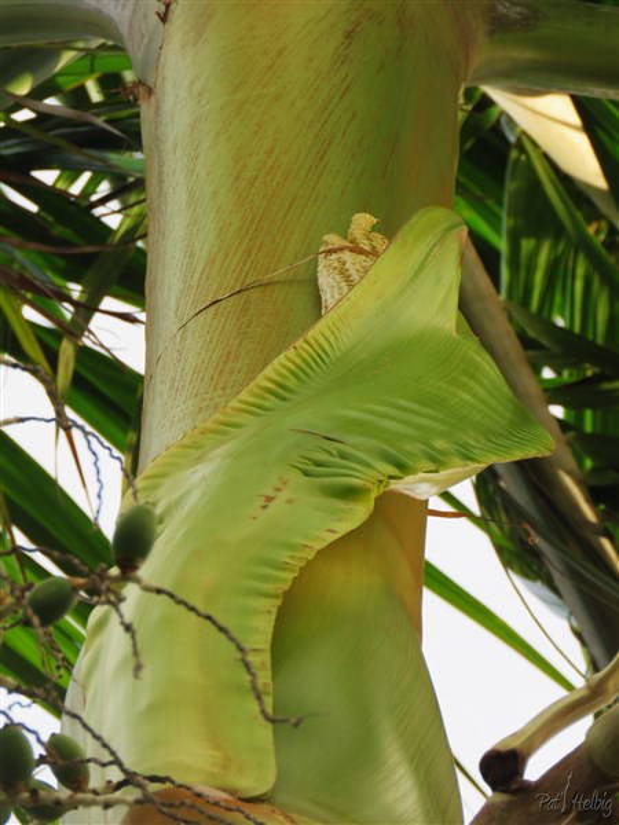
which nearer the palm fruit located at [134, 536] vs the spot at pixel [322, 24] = the palm fruit located at [134, 536]
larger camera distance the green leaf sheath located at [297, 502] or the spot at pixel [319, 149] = the spot at pixel [319, 149]
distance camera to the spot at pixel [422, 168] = 1.93 m
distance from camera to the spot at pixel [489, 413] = 1.63 m
